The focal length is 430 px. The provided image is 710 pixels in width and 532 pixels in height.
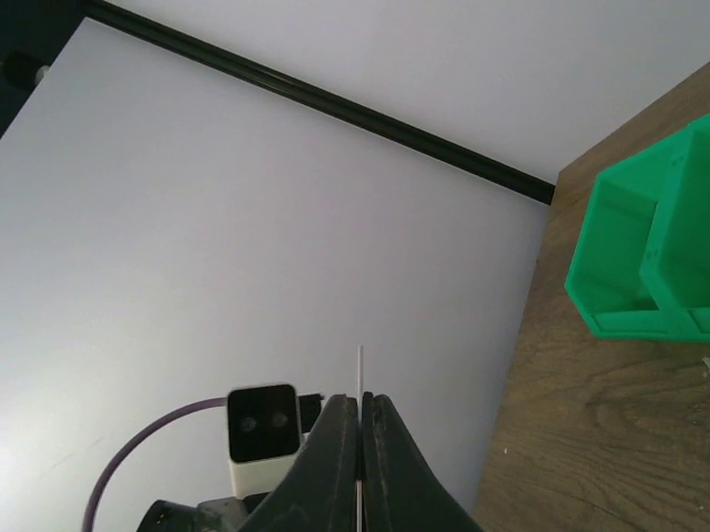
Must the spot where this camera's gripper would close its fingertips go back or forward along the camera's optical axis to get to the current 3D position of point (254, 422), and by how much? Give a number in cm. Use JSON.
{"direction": "forward", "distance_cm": 15.5}

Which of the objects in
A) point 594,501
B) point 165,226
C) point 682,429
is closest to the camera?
point 682,429

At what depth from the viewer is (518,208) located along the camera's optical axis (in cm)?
83.5

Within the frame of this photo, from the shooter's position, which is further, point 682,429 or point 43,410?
point 43,410

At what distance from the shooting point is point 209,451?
2.126 ft

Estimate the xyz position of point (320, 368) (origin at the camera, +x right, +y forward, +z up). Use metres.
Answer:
(-0.054, 0.712, -0.169)

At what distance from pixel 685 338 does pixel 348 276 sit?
1.617 ft

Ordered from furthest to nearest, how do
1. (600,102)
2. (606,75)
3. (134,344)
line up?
(134,344), (600,102), (606,75)

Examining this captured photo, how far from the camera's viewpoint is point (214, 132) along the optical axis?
2.572 ft

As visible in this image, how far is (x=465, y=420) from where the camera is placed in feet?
2.370

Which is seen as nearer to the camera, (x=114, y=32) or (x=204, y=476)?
(x=204, y=476)

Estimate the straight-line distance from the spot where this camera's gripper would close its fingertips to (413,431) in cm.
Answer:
66.4

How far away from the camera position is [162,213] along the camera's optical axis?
0.736 m

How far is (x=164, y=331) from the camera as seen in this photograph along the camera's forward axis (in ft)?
2.267

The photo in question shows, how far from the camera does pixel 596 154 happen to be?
68.5cm

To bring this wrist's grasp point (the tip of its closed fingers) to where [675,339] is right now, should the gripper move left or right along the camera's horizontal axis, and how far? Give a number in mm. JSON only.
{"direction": "right", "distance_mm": 272}

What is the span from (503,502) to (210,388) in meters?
0.455

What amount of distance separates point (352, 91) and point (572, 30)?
0.375m

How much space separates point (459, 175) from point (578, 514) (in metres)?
0.587

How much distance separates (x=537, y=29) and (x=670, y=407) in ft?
1.516

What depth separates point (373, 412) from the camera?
0.273 feet

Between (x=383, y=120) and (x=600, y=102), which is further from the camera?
(x=383, y=120)

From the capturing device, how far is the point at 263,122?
0.803m

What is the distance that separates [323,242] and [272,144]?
0.681 feet

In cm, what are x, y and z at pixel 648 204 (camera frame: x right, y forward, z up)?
(33.1, 48.0, 6.9)

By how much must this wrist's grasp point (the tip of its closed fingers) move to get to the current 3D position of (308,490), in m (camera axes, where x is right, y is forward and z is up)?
(-0.007, -0.038, 0.004)

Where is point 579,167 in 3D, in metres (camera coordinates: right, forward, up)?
(0.381, 0.721, 0.165)
